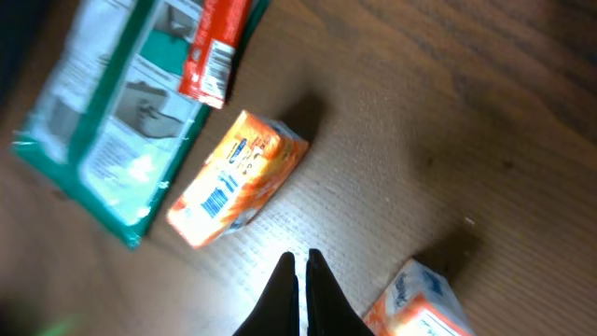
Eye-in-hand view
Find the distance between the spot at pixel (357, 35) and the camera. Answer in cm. 17.7cm.
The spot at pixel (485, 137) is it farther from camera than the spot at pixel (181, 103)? No.
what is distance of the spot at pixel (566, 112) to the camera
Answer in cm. 14.9cm.
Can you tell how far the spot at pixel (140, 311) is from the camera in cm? 23.7cm.
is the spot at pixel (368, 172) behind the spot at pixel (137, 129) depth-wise No.
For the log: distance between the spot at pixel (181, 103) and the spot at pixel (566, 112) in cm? 21.6cm.
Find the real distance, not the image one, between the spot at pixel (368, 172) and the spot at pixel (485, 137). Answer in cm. 6.4cm.
